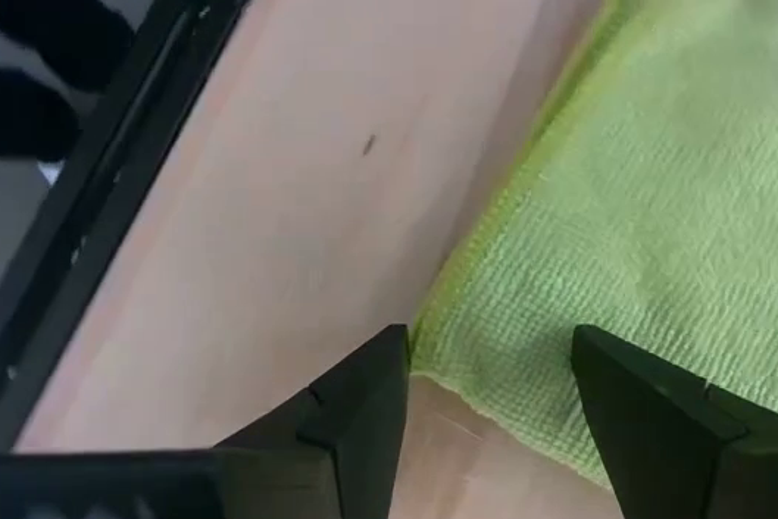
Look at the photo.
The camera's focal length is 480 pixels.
In the tool frame, the lime green towel at (706, 219) is offset from the fingertips by 5 cm right, 2 cm up and 2 cm forward.
